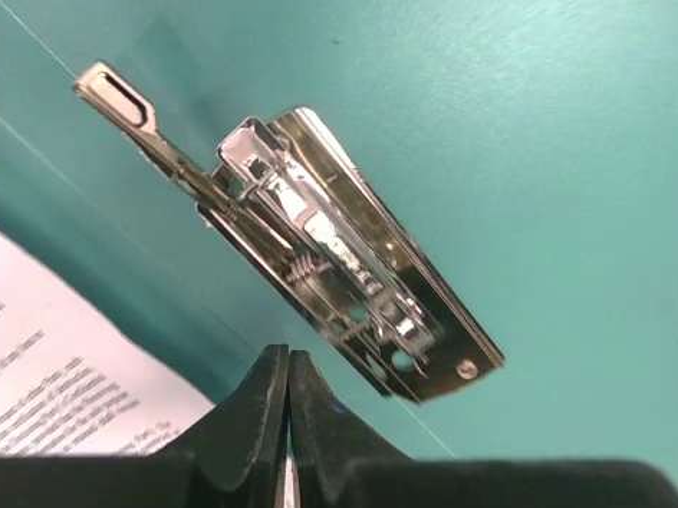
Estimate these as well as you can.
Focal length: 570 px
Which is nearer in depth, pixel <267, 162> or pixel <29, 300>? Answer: pixel <267, 162>
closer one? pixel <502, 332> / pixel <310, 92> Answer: pixel <310, 92>
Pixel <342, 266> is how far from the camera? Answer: 140 millimeters
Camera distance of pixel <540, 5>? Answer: 125 millimeters
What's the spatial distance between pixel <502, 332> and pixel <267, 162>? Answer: 87 millimeters
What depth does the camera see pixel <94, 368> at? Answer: 161 millimeters
